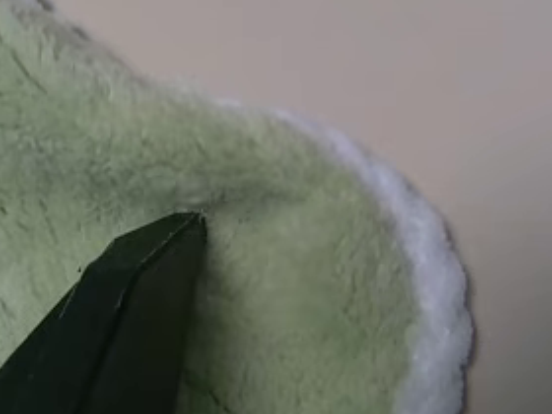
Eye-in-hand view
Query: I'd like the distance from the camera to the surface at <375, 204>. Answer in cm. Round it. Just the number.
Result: 13
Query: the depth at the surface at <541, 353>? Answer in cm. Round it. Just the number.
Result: 12
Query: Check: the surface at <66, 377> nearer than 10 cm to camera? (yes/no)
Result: yes
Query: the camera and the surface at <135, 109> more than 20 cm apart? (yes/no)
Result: no
